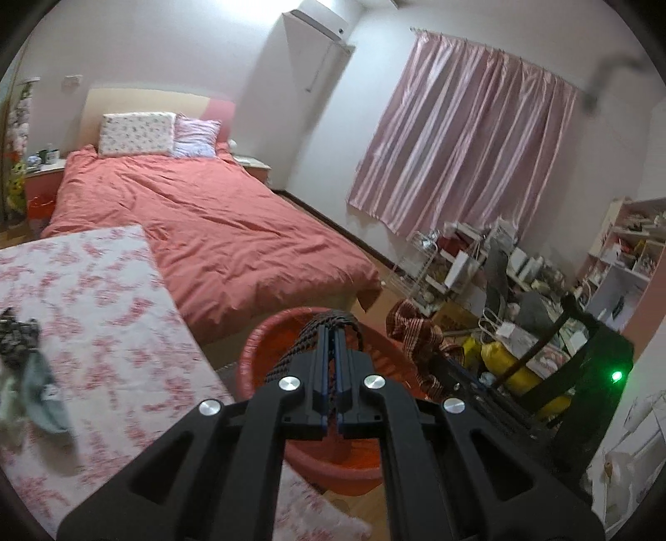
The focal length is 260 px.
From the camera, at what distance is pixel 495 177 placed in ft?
5.644

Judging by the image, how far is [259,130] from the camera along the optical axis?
2.384 metres

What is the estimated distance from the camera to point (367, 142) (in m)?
2.448

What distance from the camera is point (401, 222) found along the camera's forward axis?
2.268m

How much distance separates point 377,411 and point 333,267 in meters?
1.013

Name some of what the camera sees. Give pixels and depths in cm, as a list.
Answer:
- large bed (217, 232): 96.6 cm

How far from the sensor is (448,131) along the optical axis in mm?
1851

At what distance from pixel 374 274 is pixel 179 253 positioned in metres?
0.901

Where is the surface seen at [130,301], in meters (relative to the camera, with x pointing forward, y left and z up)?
(0.246, 0.253, -0.038)

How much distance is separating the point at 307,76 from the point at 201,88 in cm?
127.1

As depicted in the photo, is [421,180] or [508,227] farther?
[421,180]

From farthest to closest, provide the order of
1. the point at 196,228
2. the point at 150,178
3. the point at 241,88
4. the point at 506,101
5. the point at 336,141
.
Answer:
the point at 336,141
the point at 241,88
the point at 506,101
the point at 150,178
the point at 196,228

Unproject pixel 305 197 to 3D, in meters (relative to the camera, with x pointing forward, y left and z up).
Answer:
(3.054, 0.330, 0.909)

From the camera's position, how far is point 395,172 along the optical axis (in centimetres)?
229.7

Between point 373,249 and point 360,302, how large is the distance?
132.6cm

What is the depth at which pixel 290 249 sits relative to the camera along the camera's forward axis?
1043 millimetres

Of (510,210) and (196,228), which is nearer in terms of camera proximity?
(196,228)

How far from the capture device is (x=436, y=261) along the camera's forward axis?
75.16 inches
